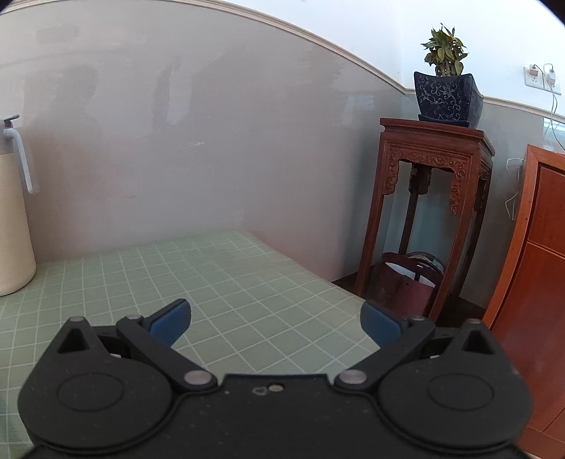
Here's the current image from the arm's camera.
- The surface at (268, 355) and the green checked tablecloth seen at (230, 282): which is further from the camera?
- the green checked tablecloth seen at (230, 282)
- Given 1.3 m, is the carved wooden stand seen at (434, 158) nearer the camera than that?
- yes
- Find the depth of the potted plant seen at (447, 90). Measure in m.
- 0.519 m
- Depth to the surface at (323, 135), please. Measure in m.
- 0.700 m
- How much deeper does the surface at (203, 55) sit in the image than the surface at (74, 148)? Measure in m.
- 0.089 m
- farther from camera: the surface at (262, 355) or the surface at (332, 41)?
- the surface at (332, 41)
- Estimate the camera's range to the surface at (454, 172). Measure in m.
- 0.527 m
